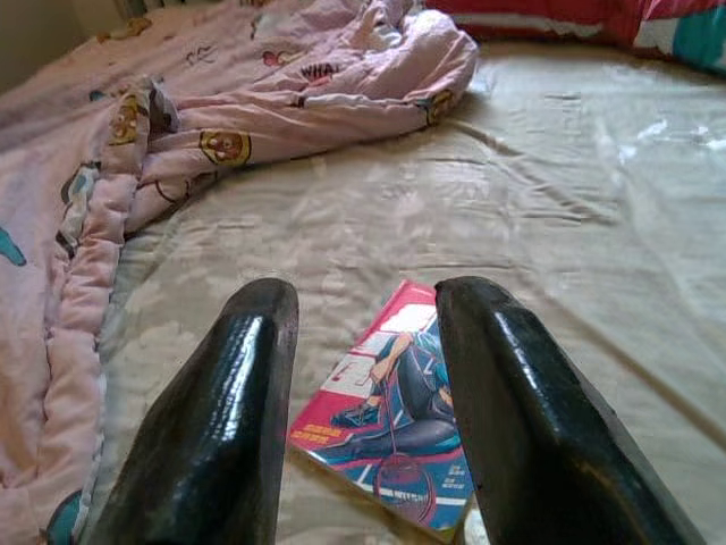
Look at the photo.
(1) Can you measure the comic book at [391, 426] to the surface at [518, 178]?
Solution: 0.404 metres
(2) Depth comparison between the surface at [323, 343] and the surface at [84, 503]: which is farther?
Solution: the surface at [323, 343]
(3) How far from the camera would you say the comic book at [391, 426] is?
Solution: 0.366 metres
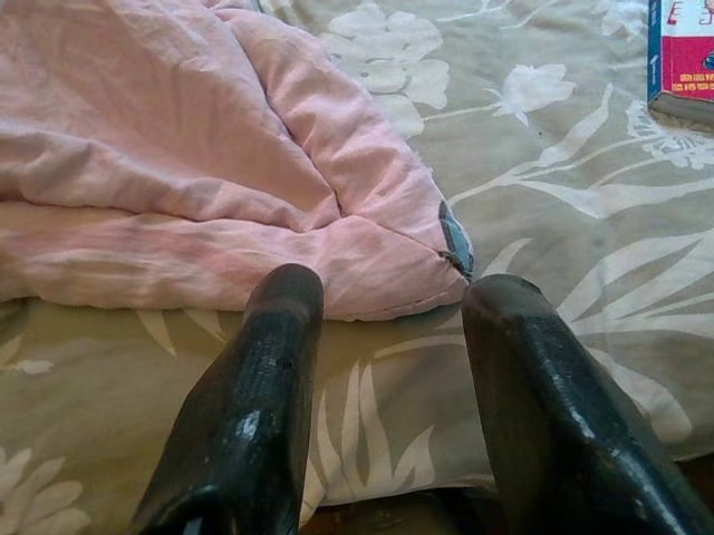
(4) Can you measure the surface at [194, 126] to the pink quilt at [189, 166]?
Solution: 0.021 metres
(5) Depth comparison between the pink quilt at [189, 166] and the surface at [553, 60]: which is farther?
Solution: the surface at [553, 60]
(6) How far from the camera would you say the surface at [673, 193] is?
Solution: 0.237 metres
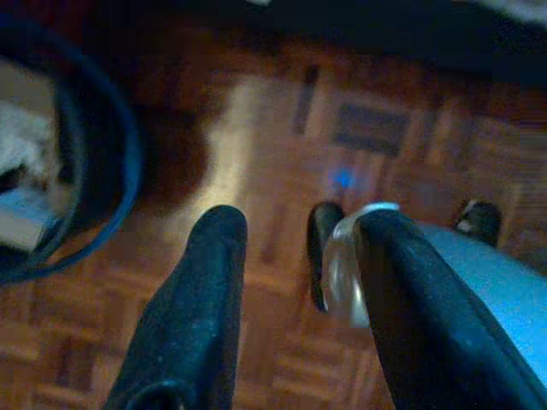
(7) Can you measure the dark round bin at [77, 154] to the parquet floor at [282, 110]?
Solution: 0.362 metres
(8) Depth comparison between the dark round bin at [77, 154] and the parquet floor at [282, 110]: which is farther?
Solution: the parquet floor
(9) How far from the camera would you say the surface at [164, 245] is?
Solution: 0.653 metres
